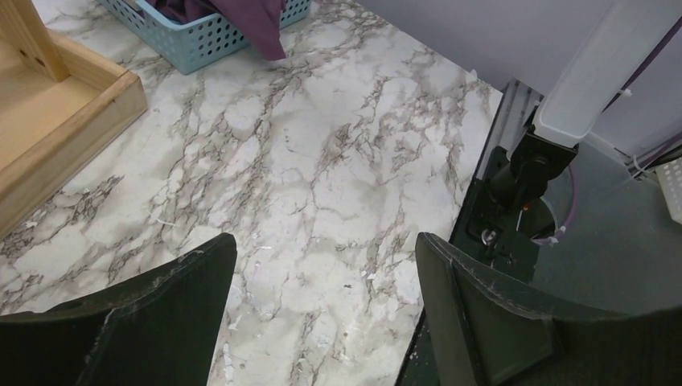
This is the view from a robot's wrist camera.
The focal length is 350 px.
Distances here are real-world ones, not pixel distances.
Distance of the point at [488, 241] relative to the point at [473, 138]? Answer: I'd say 7.8 inches.
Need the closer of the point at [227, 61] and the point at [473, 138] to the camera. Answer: The point at [227, 61], by the look of it.
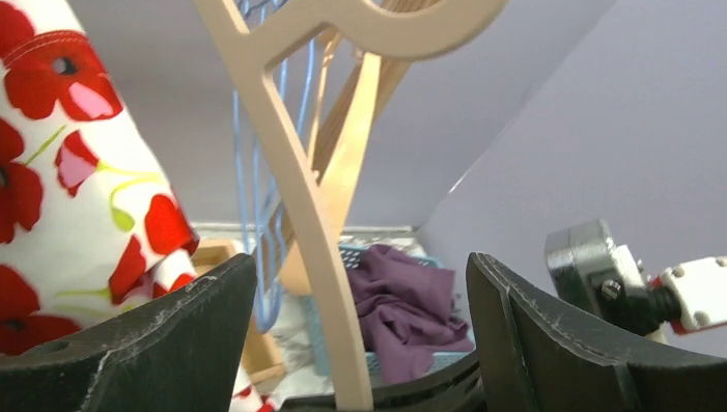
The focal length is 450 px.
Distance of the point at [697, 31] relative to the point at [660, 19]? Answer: I'd say 2.5 inches.
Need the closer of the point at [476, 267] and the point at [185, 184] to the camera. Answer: The point at [476, 267], by the look of it.
